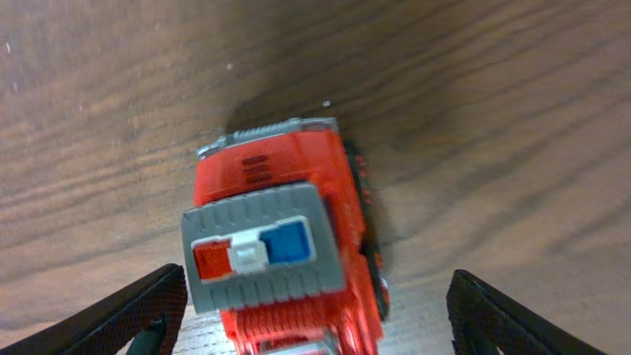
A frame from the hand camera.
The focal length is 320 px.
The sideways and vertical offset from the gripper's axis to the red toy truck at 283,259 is 0.8 cm left and 1.0 cm up.
